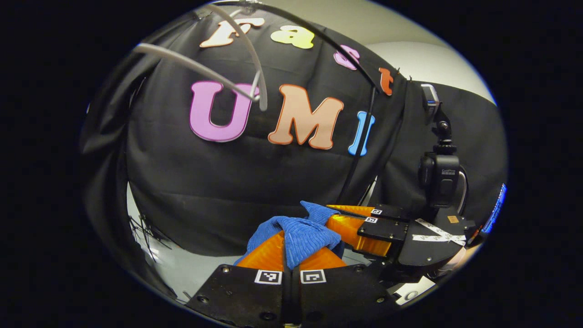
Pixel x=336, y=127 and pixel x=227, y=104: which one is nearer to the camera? pixel x=227, y=104
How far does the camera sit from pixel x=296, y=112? 0.597 metres
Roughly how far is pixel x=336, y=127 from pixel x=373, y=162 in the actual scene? 0.305 metres
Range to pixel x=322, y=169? 0.757 metres
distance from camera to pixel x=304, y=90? 0.574 metres
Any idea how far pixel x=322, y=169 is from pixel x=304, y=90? 0.459 metres
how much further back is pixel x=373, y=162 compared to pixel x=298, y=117 0.116 metres
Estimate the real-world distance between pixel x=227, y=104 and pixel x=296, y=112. 0.304 metres
